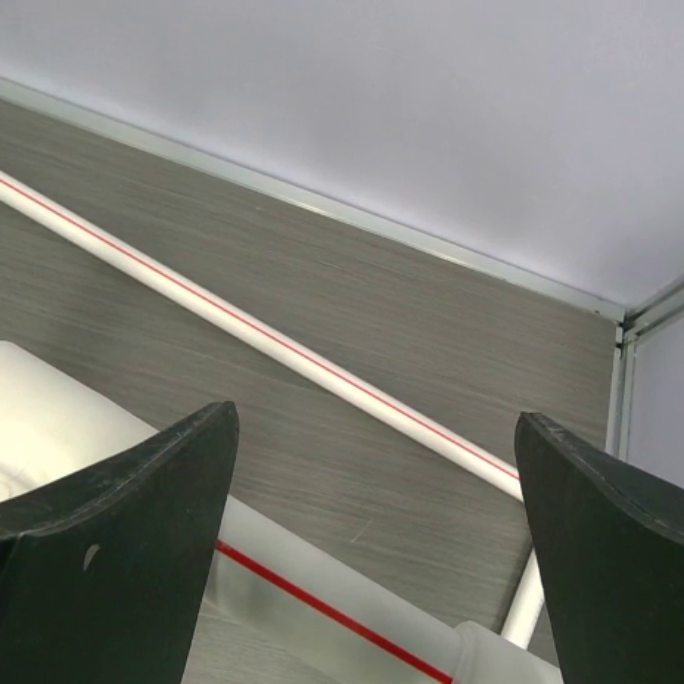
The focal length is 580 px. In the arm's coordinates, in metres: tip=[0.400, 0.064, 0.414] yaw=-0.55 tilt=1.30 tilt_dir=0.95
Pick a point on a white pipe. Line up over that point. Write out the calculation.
White pipe: at (490, 463)
Going straight down, the gripper lands at: (271, 552)
Error right in the picture ≈ 0.200 m
Error up in the picture ≈ 0.085 m
Picture right, in the arm's axes = (cos(yaw), sin(yaw)) = (cos(-0.55), sin(-0.55)) = (0.853, -0.523)
Picture up, in the arm's axes = (-sin(yaw), cos(yaw)) = (0.523, 0.853)
Move = error right × picture right + error up × picture up = 0.200 × (0.853, -0.523) + 0.085 × (0.523, 0.853) = (0.215, -0.032) m
Target = tip + move = (0.400, 0.064) + (0.215, -0.032) = (0.615, 0.032) m
Length of the move = √(0.215² + (-0.032)²) = 0.217 m
Lined up already (within 0.02 m)? 0.217 ≥ 0.02, so no
